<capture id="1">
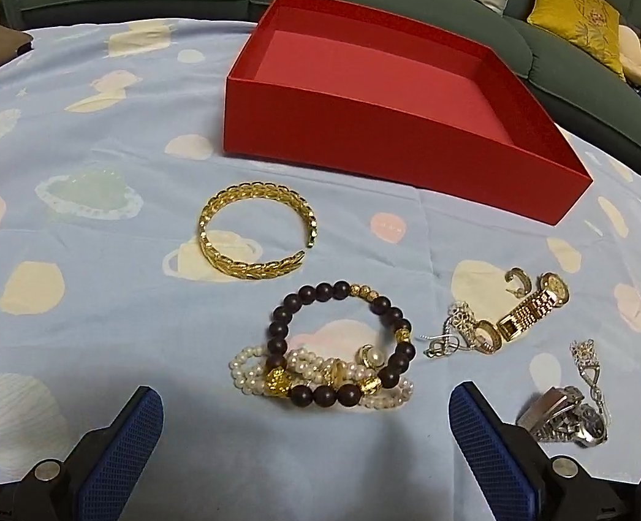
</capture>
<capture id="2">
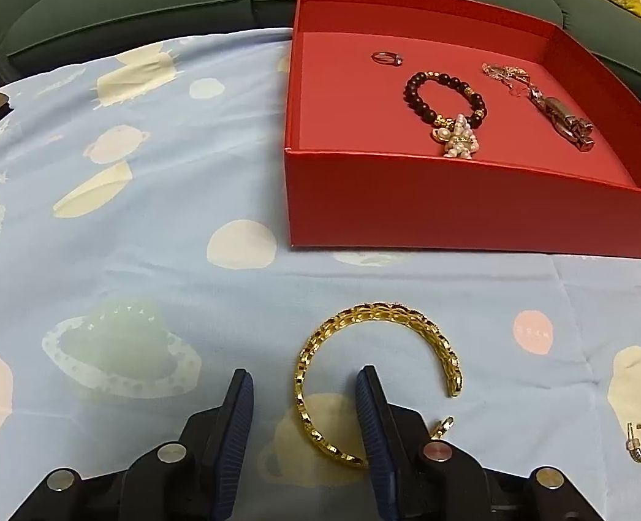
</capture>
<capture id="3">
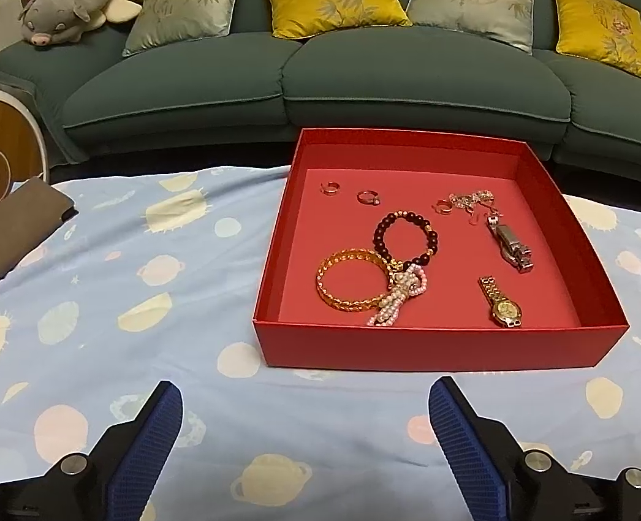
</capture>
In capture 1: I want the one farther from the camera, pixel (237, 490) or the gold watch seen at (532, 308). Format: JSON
{"answer": "gold watch seen at (532, 308)"}
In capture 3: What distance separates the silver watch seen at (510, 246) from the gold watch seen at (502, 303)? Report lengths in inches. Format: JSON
{"answer_in": 2.4}
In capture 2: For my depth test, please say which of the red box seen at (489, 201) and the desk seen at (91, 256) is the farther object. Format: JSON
{"answer": "desk"}
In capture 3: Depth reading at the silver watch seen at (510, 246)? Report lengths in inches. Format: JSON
{"answer_in": 11.4}
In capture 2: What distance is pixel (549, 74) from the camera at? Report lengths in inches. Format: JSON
{"answer_in": 11.0}
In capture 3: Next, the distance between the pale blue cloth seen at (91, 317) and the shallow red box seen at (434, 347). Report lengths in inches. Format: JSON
{"answer_in": 10.3}
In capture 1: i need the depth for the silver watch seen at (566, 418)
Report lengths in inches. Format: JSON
{"answer_in": 5.6}
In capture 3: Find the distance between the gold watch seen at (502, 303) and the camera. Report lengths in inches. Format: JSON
{"answer_in": 10.0}
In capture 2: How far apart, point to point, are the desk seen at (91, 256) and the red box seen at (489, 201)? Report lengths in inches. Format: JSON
{"answer_in": 6.5}
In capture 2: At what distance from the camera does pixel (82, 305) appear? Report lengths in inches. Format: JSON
{"answer_in": 5.4}
